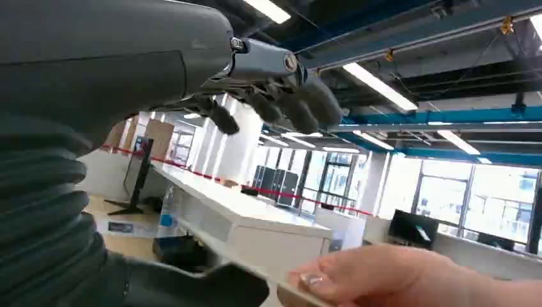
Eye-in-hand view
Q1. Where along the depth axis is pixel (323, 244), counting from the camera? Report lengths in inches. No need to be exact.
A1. 22

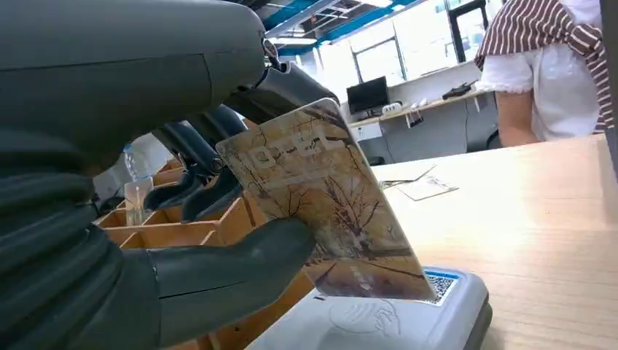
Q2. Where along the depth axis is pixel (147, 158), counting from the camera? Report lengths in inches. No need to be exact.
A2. 44

